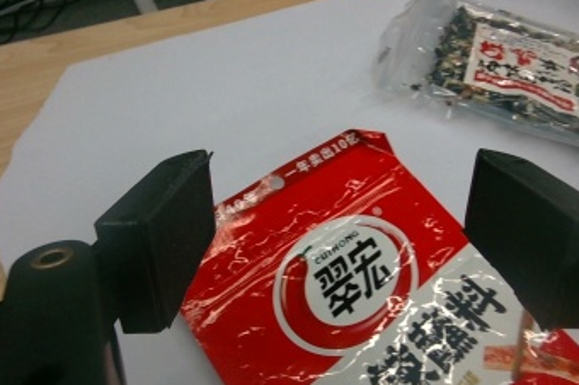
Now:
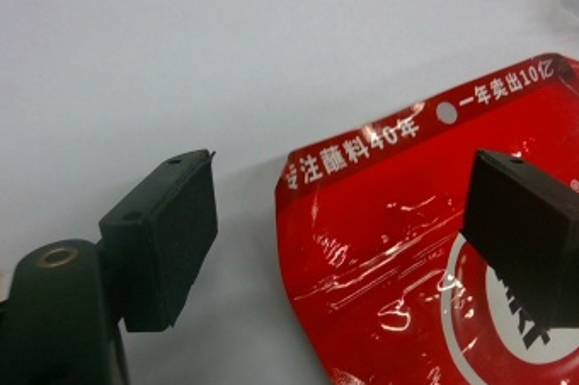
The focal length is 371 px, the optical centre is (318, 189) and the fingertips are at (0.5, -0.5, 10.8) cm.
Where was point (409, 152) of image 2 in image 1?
[251, 212]
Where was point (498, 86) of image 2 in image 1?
[314, 158]
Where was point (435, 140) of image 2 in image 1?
[269, 201]
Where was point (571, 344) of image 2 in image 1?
[370, 311]
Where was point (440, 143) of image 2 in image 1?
[273, 202]
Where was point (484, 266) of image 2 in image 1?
[304, 271]
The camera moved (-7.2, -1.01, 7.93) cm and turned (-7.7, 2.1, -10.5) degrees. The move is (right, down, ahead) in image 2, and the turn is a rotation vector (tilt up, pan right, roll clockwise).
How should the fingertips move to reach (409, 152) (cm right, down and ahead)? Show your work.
In image 1: (251, 212)
Lens distortion: small
Without the rotation = (251, 212) rotated by (7.7, -2.1, 10.5) degrees = (238, 148)
Disparity in x = 238 - 409 = -171 px
Pixels from centre = 238 - 318 = -80 px
Depth = (focal length * move right - pixels from centre * move ahead) / disparity = (371 * (-7.2) - (-80) * 7.93) / (-171) = (-2671.2 - (-634.4)) / (-171) = -2036.8 / (-171) = 11.9 cm
Right of the camera = (x - centre x) * depth / focal length = (409 - 318) * 11.9 / 371 = 2.9 cm
Down from the camera = (y - centre y) * depth / focal length = (152 - 189) * 11.9 / 371 = -1.2 cm
Offset = (right, down, depth) - fingertips = (2.9, -1.2, 11.9) - (0.5, -0.5, 10.8) = (2.4, -0.7, 1.1) cm
Would closing now pinch that exact spot? maybe
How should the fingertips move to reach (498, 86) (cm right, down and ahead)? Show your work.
In image 1: (314, 158)
Lens distortion: small
Without the rotation = (314, 158) rotated by (7.7, -2.1, 10.5) degrees = (311, 106)
Disparity in x = 311 - 498 = -187 px
Pixels from centre = 311 - 318 = -7 px
Depth = (focal length * move right - pixels from centre * move ahead) / disparity = (371 * (-7.2) - (-7) * 7.93) / (-187) = (-2671.2 - (-55.51)) / (-187) = -2615.69 / (-187) = 14.0 cm
Right of the camera = (x - centre x) * depth / focal length = (498 - 318) * 14.0 / 371 = 6.8 cm
Down from the camera = (y - centre y) * depth / focal length = (86 - 189) * 14.0 / 371 = -3.9 cm
Offset = (right, down, depth) - fingertips = (6.8, -3.9, 14.0) - (0.5, -0.5, 10.8) = (6.3, -3.4, 3.2) cm
Would closing now pinch that exact spot? no
